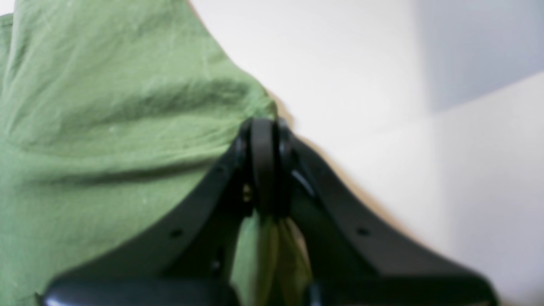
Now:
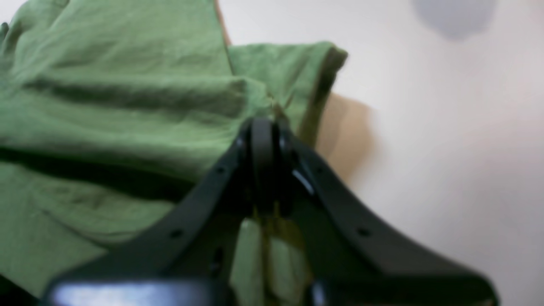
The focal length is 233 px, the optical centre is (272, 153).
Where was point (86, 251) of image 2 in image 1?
out of view
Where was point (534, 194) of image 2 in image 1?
out of view
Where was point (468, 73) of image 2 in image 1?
out of view
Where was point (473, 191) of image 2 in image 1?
out of view
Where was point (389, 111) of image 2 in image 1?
out of view
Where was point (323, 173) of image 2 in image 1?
on the gripper
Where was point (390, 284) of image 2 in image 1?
on the gripper
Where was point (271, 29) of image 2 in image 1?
out of view
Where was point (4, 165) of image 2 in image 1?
out of view
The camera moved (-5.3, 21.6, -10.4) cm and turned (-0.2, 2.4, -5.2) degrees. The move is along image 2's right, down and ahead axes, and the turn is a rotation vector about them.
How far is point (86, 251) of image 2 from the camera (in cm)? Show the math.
Match in image 1: out of view, so can't triangulate
Depth ≈ 14.0 cm
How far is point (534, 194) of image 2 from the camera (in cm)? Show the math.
Match in image 1: out of view, so can't triangulate
Depth ≈ 15.3 cm
